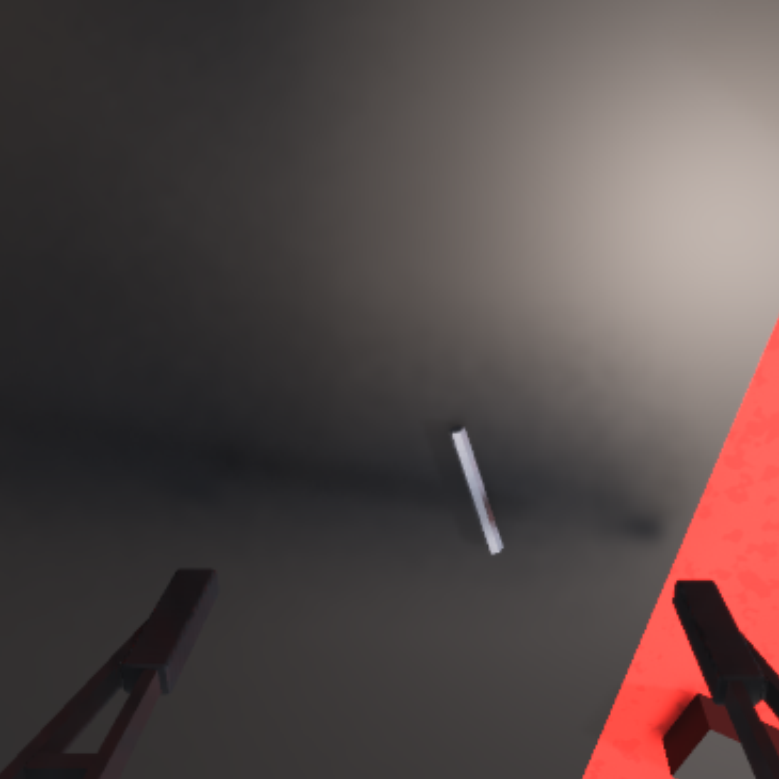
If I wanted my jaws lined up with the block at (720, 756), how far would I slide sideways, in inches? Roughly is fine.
Around 3 inches to the right.
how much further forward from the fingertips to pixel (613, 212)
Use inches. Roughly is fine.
About 1 inch.
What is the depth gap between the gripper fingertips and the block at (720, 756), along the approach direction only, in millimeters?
Approximately 7 millimeters.
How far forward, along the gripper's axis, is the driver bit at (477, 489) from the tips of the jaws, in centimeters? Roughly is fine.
Approximately 2 centimeters.
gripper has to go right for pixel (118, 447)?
No.
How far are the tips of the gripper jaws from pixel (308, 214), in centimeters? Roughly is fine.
My estimate: 9 centimeters.
